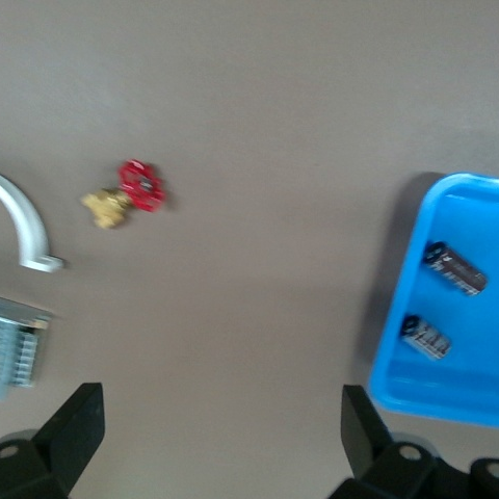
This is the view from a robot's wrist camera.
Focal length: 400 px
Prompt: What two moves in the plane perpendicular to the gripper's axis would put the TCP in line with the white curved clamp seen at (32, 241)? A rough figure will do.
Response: 20 cm to the left, 5 cm up

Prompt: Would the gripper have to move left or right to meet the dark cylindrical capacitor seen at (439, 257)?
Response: Right

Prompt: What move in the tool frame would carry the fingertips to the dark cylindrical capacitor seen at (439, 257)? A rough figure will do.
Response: 20 cm to the right, 4 cm up, 24 cm forward

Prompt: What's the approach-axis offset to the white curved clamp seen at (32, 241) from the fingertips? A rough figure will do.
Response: Approximately 24 cm

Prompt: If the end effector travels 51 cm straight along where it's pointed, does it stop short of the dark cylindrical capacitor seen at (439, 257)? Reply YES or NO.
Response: NO

